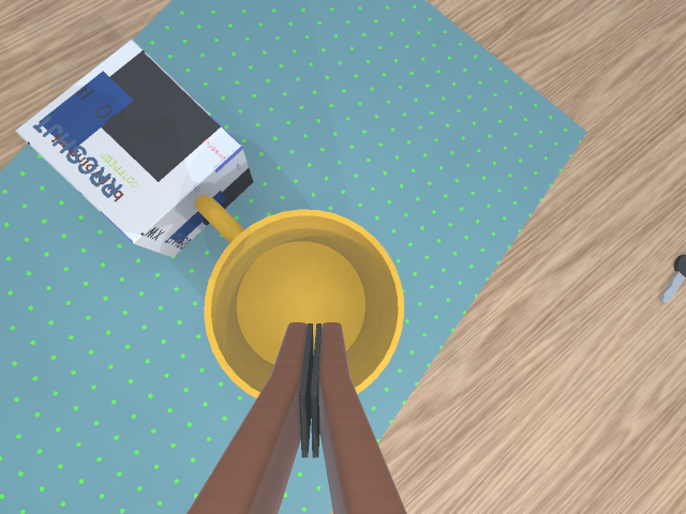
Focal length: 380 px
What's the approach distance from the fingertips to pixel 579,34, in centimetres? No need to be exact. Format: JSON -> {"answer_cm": 25}
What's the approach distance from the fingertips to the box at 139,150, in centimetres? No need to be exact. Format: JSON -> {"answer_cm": 9}
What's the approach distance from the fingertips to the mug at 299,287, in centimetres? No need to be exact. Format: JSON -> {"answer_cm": 12}
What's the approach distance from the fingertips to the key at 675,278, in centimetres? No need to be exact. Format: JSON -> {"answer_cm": 16}
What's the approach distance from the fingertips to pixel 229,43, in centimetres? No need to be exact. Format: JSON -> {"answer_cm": 20}
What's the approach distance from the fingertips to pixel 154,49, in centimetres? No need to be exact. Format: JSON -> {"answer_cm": 19}
